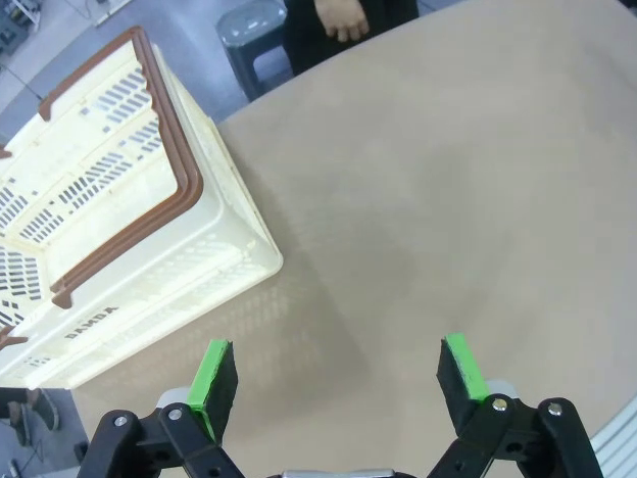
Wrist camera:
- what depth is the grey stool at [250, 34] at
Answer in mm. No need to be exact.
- 1186 mm.
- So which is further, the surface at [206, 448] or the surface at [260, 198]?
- The surface at [260, 198].
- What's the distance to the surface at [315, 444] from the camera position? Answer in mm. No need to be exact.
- 351 mm.
